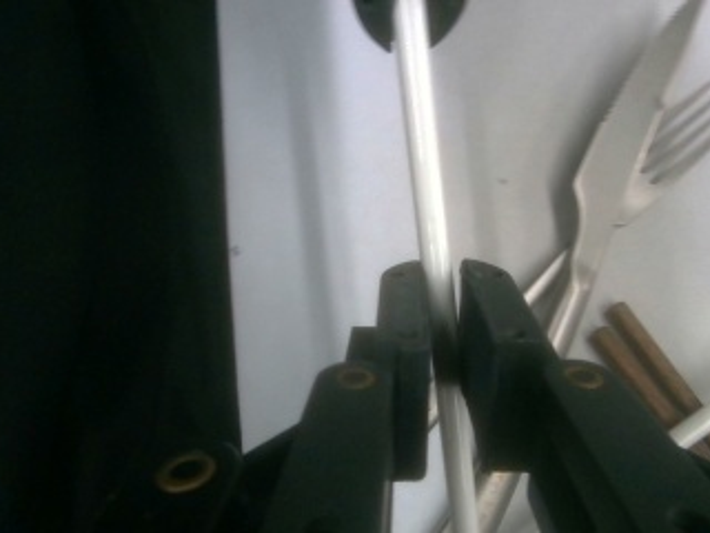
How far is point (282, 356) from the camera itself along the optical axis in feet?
0.530

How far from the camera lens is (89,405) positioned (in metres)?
0.191

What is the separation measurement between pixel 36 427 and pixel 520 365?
0.180 meters

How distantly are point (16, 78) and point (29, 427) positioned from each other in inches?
4.81

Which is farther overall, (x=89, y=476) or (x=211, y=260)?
(x=89, y=476)

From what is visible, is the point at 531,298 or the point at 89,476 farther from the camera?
the point at 89,476

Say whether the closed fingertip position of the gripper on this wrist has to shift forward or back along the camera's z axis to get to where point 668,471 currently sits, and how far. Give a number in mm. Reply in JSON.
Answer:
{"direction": "back", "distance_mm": 65}

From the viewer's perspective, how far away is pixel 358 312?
165mm

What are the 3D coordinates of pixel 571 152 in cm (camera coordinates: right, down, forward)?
(8.3, -4.4, 17.8)

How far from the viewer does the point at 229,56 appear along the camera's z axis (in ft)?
0.571

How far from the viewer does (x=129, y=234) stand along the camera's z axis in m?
0.183

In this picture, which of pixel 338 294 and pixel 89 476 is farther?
pixel 89 476

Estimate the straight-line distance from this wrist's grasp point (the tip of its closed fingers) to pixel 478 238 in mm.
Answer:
67

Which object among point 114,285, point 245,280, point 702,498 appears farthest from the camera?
point 114,285

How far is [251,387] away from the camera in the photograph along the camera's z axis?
160 millimetres

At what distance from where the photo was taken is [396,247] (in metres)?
0.169

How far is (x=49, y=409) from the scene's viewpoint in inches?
7.17

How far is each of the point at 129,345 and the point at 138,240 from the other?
3.9 cm

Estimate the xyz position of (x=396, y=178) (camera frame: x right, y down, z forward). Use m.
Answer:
(0.015, -0.031, 0.172)

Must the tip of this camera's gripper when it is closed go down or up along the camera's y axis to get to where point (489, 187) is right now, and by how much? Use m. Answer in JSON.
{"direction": "up", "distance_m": 0.036}

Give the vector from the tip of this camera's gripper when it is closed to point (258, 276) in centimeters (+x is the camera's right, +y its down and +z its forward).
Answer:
(-5.1, -0.3, 5.3)

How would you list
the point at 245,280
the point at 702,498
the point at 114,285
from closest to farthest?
the point at 702,498
the point at 245,280
the point at 114,285

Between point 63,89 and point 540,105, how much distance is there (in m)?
0.178

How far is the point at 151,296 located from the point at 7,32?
104 millimetres

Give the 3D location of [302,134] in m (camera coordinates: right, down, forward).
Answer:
(-0.018, -0.046, 0.172)

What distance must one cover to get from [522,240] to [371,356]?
11.9cm

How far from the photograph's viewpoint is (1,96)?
178 mm
